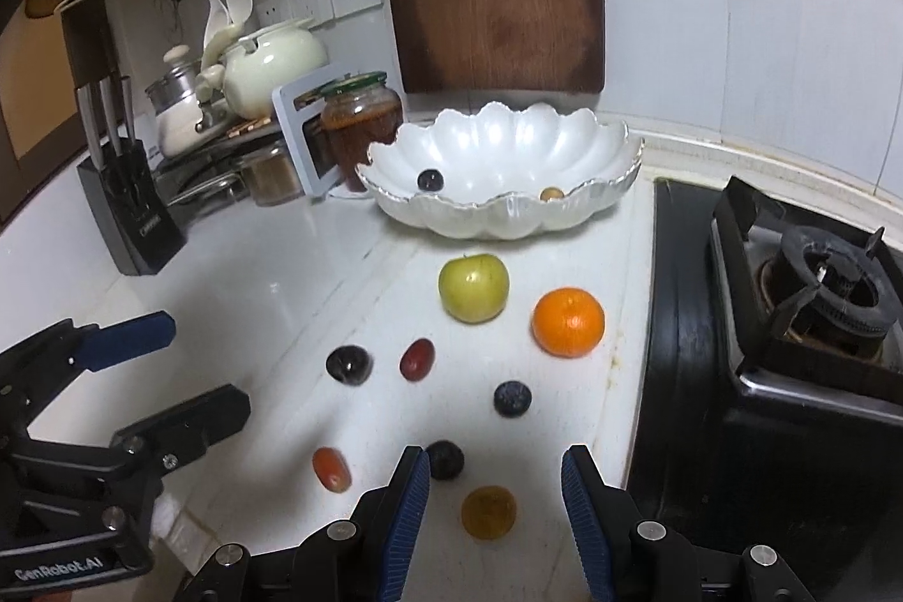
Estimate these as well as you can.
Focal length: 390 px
> What would you say the width of the green round fruit is? [centimeters] Return JSON.
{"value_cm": 4.6}
> From the camera, how far is the gas stove @ 820,407? [centimeters] Return JSON.
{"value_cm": 19.0}
